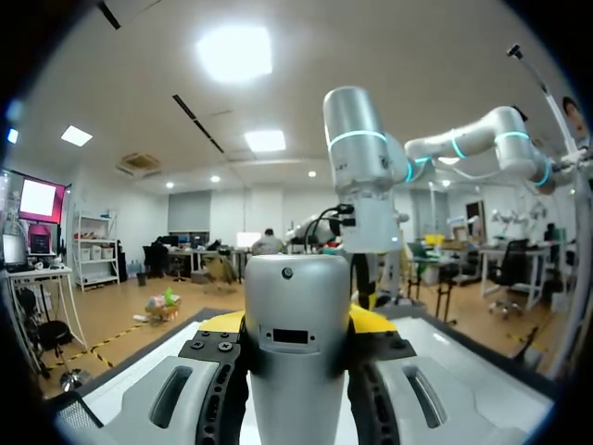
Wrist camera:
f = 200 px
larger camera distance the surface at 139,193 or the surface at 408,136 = The surface at 139,193.
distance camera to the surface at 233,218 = 4.87m.
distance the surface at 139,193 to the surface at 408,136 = 6.21m.
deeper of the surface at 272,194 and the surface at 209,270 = The surface at 272,194.
